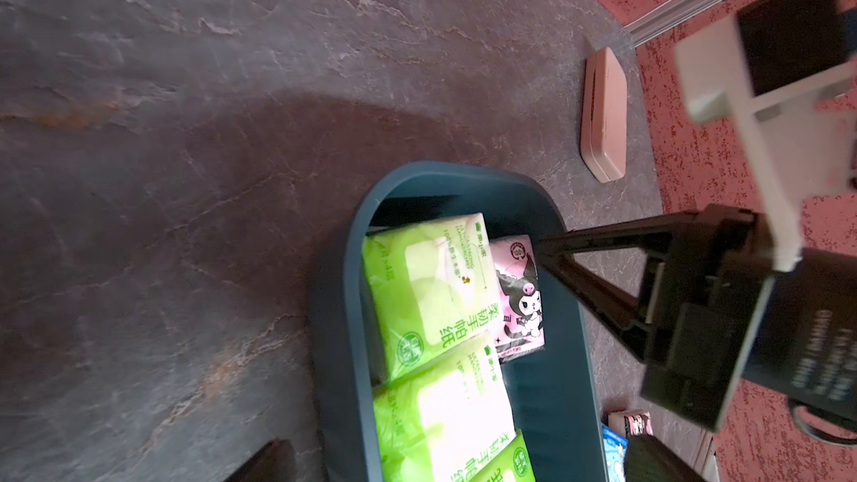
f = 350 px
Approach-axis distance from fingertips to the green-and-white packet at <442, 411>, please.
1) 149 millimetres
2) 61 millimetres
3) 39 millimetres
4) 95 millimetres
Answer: 3) 39 millimetres
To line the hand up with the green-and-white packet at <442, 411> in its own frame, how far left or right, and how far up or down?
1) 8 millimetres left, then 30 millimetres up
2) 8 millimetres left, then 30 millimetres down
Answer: 2) 8 millimetres left, then 30 millimetres down
